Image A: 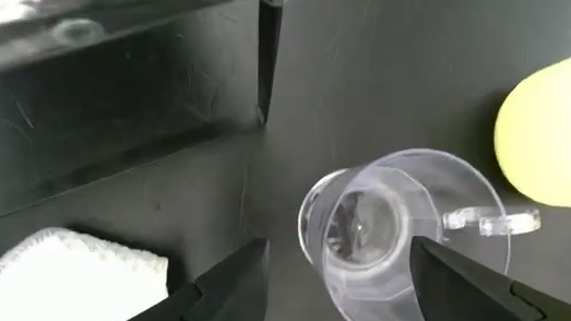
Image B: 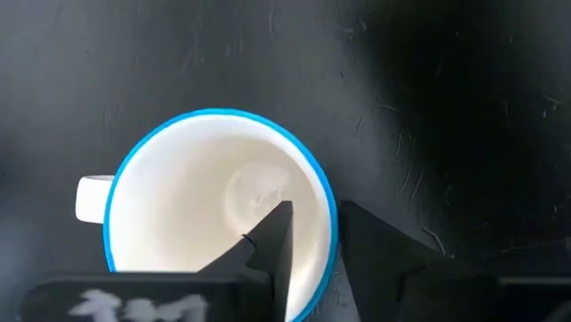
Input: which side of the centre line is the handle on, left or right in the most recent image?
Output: Left
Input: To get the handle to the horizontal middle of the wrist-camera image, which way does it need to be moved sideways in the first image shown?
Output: Left
